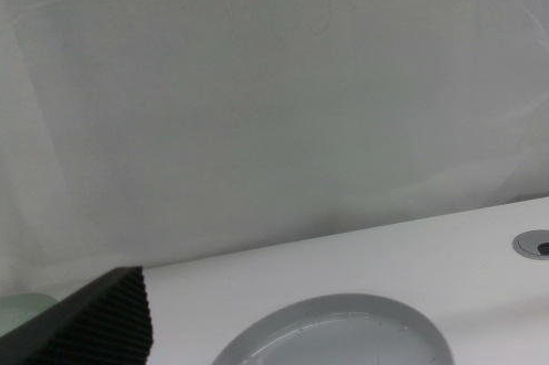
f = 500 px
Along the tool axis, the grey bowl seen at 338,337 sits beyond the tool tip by 9.5 in.
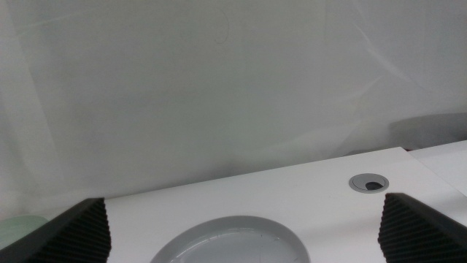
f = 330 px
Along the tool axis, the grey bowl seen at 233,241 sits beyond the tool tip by 9.8 in.
